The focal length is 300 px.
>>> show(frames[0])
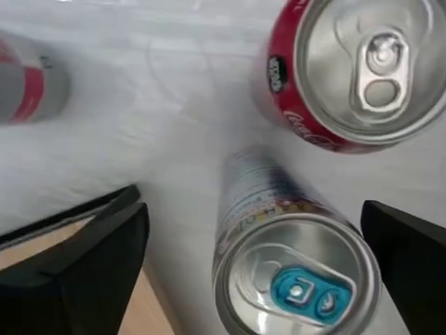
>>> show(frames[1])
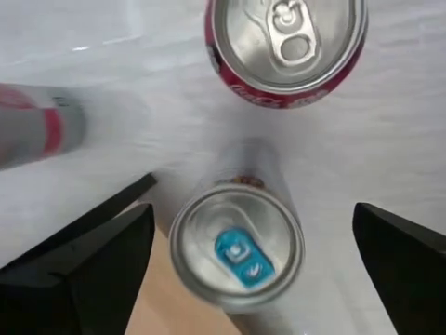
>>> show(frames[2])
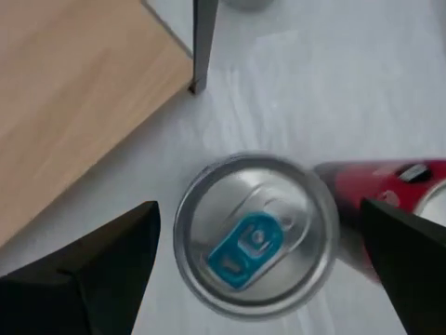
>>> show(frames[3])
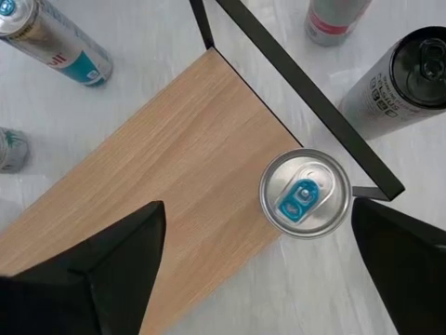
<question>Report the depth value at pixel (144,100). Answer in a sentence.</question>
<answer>In camera coordinates, pixel (144,100) has a depth of 0.372 meters.</answer>
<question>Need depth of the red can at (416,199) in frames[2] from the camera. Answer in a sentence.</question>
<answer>The red can at (416,199) in frames[2] lies at roughly 0.114 meters from the camera.</answer>
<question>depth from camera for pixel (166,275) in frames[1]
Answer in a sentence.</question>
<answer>Pixel (166,275) in frames[1] has a depth from the camera of 0.213 meters.</answer>
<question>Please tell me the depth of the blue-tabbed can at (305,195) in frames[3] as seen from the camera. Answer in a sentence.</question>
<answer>The camera depth at the blue-tabbed can at (305,195) in frames[3] is 0.163 meters.</answer>
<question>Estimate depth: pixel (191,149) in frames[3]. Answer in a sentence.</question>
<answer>The distance from the camera to pixel (191,149) in frames[3] is 0.307 meters.</answer>
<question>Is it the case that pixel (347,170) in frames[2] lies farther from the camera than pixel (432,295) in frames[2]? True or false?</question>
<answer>True.</answer>
